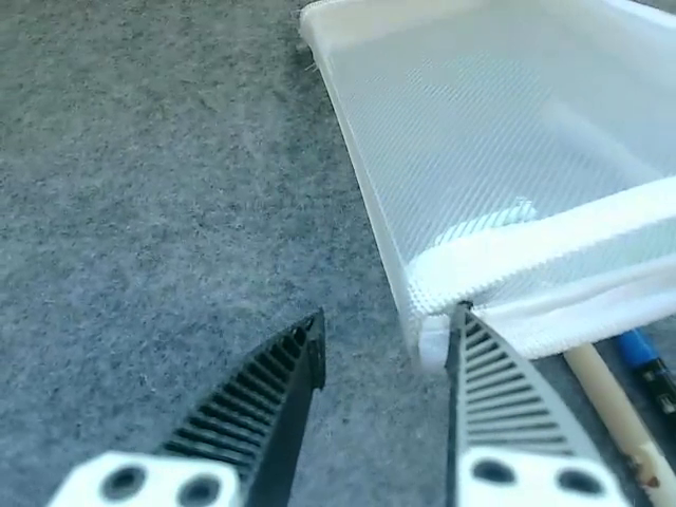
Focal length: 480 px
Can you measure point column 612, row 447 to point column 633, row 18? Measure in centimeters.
19.6 centimeters
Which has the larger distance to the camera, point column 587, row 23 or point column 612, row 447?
Point column 587, row 23
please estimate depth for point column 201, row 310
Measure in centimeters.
20.7 centimeters
